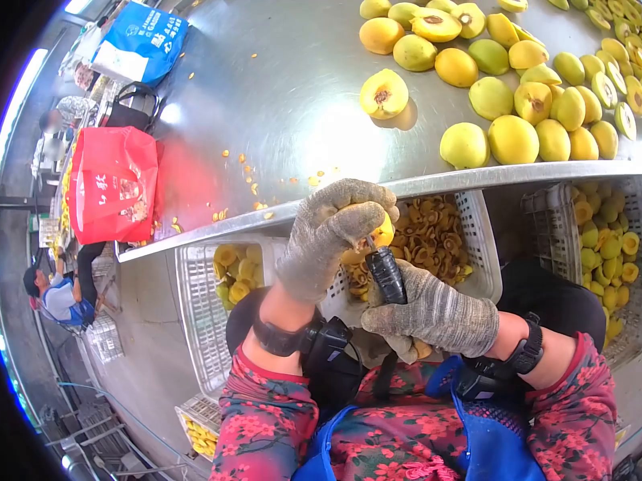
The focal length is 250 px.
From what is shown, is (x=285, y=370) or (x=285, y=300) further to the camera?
(x=285, y=370)

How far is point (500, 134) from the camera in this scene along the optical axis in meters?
0.21

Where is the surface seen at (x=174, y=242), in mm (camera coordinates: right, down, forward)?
(-262, 3, 380)

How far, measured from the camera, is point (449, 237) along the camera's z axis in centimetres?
52.7

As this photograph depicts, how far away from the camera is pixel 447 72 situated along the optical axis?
23.8 centimetres

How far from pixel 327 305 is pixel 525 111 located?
19.01 inches

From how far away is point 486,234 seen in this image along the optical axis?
1.177ft

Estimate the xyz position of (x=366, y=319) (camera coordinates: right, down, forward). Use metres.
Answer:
(0.037, 0.067, 0.199)

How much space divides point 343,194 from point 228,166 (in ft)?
0.92

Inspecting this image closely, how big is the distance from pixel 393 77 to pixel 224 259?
0.66 m

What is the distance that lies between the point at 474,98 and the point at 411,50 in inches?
4.27

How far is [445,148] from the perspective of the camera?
0.802ft

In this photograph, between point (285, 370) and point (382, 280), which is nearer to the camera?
point (382, 280)

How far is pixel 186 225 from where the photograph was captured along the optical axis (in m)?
0.44

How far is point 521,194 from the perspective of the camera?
532mm

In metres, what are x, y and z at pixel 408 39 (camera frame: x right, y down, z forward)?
(0.106, -0.281, 0.240)

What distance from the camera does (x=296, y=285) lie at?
0.21 meters

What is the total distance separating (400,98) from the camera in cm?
25.4

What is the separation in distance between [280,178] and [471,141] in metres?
0.26

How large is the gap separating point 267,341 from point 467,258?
51.8 cm
